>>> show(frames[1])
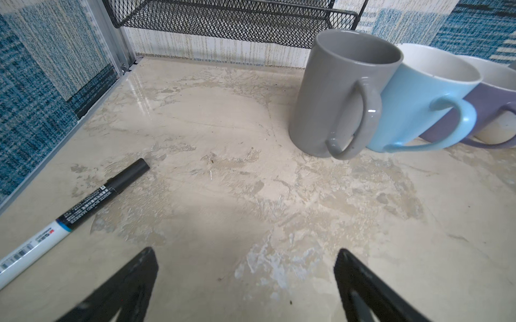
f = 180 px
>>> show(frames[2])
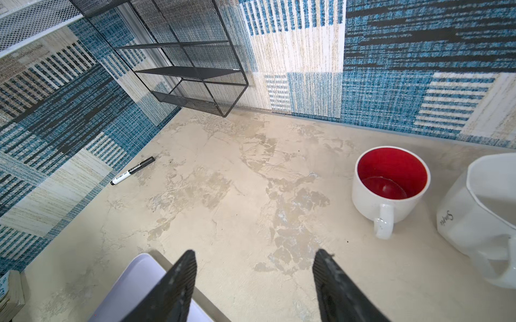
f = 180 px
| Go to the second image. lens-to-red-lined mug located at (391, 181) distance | 12.1 in. |
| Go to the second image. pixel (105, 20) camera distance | 21.6 in. |
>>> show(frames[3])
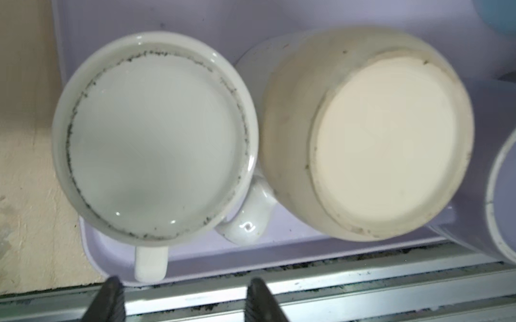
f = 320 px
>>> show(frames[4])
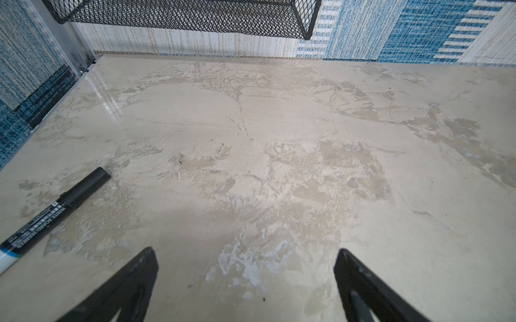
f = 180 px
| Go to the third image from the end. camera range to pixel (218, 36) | 18.7 in. |
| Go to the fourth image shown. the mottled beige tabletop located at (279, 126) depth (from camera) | 10.1 in. |
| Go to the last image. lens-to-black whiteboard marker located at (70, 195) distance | 6.5 in. |
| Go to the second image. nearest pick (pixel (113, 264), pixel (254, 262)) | Pixel (254, 262). |
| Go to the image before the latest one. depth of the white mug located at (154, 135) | 4.6 in. |
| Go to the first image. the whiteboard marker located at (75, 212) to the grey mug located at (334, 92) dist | 10.1 in. |
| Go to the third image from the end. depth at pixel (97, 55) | 21.8 in. |
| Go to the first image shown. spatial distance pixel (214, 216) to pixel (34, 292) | 5.5 in. |
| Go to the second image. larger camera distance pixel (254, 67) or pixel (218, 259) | Pixel (254, 67). |
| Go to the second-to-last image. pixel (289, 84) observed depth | 5.2 in. |
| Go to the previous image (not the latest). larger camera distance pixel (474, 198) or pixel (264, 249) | Pixel (264, 249). |
